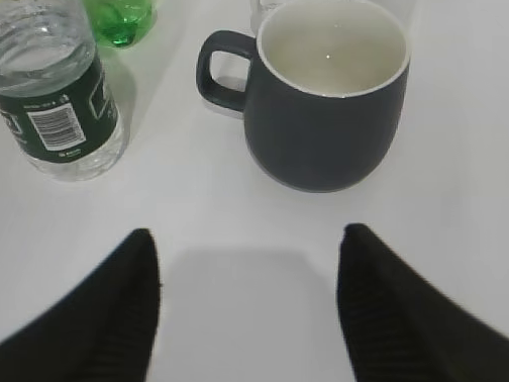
In a Ken Burns effect going from the bottle at (14, 13) to the dark grey mug, does the view drift left or right? Format: JSON
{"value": "right"}

Which side of the dark grey mug, left or right, should a spoon go if it must sit between the dark grey mug and the bottle at (14, 13) in the picture? Format: JSON
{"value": "left"}

Trimming the picture strip by strip from its top, does the dark grey mug survive longer than the bottle at (14, 13)? Format: JSON
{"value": "yes"}

Scanning this photo from bottom to top, which of the dark grey mug or the bottle at (14, 13) do you reach last? Format: JSON
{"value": "the bottle"}

